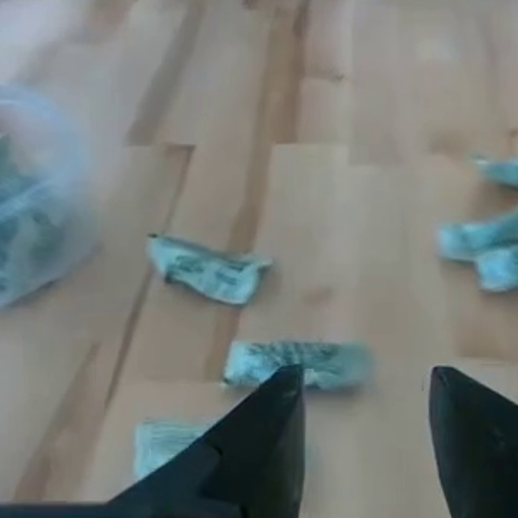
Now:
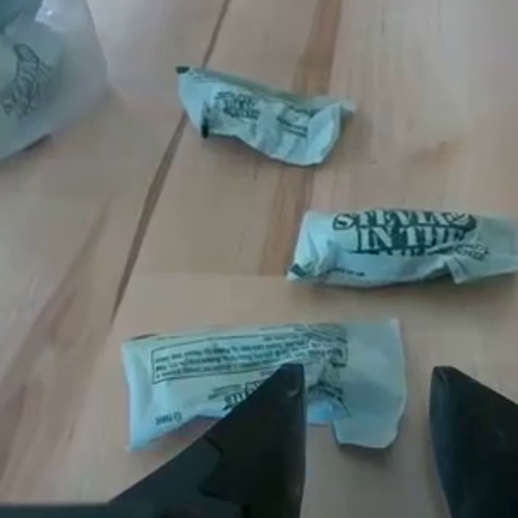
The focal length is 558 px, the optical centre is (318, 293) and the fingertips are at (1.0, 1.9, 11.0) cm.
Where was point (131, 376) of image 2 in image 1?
[137, 441]
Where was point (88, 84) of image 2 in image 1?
[84, 239]
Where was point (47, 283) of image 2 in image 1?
[60, 388]
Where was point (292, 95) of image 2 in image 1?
[226, 253]
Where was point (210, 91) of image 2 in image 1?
[172, 254]
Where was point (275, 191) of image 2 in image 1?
[214, 322]
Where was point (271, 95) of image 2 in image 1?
[212, 255]
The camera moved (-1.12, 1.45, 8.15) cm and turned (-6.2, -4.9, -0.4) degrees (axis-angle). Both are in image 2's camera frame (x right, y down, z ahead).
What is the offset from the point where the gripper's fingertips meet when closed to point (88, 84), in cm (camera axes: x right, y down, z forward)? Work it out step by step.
Same point in image 1: (84, 239)
Lens distortion: small
With the camera's turn undone = (84, 239) rotated by (6.2, 4.9, 0.4) degrees = (136, 178)
Disparity in y = 178 - 84 = 94 px
Pixels from centre = 178 - 293 = -115 px
Depth = (focal length * move down - pixels from centre * move ahead) / disparity = (558 * 1.45 - (-115) * 8.15) / 94 = (809.1 - (-937.25)) / 94 = 1746.35 / 94 = 18.6 cm
Right of the camera = (x - centre x) * depth / focal length = (88 - 318) * 18.6 / 558 = -7.7 cm
Down from the camera = (y - centre y) * depth / focal length = (84 - 293) * 18.6 / 558 = -7.0 cm
From the fingertips = (right, down, depth) - fingertips = (-7.7, -7.0, 18.6) - (1.0, 1.9, 11.0) = (-8.7, -8.9, 7.6) cm
Between the fingers? no
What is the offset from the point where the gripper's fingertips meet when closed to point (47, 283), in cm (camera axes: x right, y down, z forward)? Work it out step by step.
Same point in image 1: (60, 388)
Lens distortion: small
With the camera's turn undone = (60, 388) rotated by (6.2, 4.9, 0.4) degrees = (118, 323)
Disparity in x = 118 - 47 = 71 px
Pixels from centre = 118 - 318 = -200 px
Depth = (focal length * move right - pixels from centre * move ahead) / disparity = (558 * (-1.12) - (-200) * 8.15) / 71 = (-624.96 - (-1630)) / 71 = 1005.04 / 71 = 14.2 cm
Right of the camera = (x - centre x) * depth / focal length = (47 - 318) * 14.2 / 558 = -6.9 cm
Down from the camera = (y - centre y) * depth / focal length = (283 - 293) * 14.2 / 558 = -0.3 cm
From the fingertips = (right, down, depth) - fingertips = (-6.9, -0.3, 14.2) - (1.0, 1.9, 11.0) = (-7.9, -2.2, 3.2) cm
Between the fingers? no
